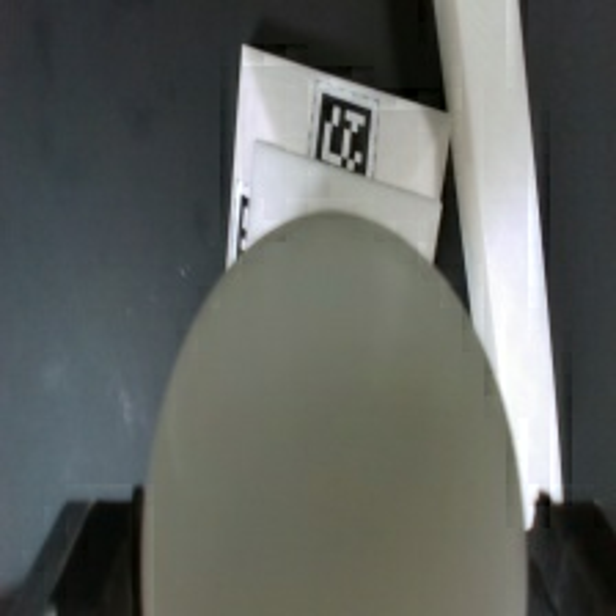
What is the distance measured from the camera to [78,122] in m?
0.188

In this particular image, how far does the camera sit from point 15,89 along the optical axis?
0.187m

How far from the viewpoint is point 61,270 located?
0.649 feet

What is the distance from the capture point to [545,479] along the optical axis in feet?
0.587

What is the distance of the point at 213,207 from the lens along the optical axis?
0.192 meters

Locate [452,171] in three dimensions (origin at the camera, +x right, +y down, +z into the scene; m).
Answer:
(0.060, -0.032, 0.186)

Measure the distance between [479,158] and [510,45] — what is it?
0.90 inches

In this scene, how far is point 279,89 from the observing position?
17.5 centimetres

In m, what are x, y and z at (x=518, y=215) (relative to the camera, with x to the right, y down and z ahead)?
(0.075, -0.018, 0.159)

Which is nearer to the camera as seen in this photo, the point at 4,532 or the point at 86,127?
the point at 86,127

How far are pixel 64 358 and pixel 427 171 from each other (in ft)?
0.559

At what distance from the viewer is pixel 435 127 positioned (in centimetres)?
17.1

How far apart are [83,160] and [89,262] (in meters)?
0.026

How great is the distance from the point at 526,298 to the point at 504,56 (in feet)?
0.167

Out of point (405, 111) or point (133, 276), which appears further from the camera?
point (133, 276)

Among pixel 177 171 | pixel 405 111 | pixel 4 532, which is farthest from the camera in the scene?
pixel 4 532

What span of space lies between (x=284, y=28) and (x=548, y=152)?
115 mm

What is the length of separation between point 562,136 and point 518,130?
45 mm

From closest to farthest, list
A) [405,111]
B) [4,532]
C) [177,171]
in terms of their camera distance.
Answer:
[405,111]
[177,171]
[4,532]

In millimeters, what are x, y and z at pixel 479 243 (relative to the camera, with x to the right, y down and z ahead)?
(63, -13, 164)

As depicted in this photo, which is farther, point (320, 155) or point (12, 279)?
point (12, 279)

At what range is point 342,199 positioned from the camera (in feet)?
0.422

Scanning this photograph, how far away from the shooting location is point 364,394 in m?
0.070
